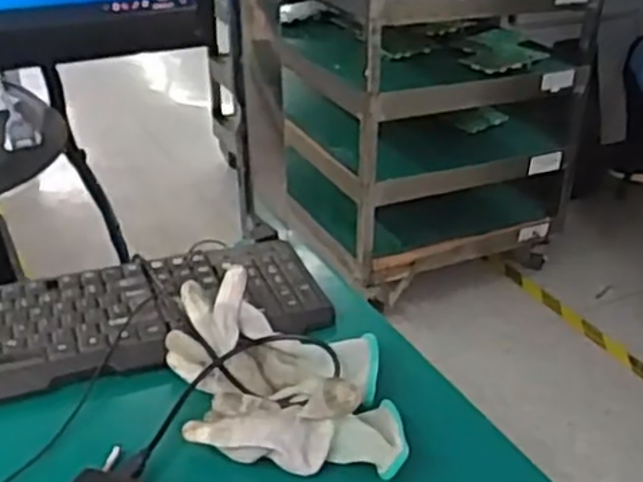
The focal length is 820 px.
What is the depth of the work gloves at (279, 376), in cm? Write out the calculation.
Endpoints: (166, 342), (409, 448)
Actual size ~ 20.3 cm
Apparent size = sqrt((409 - 166)**2 + (448 - 342)**2) = 265 px
Distance = focal length * actual size / apparent size = 820 * 20.3 / 265 = 62.8 cm
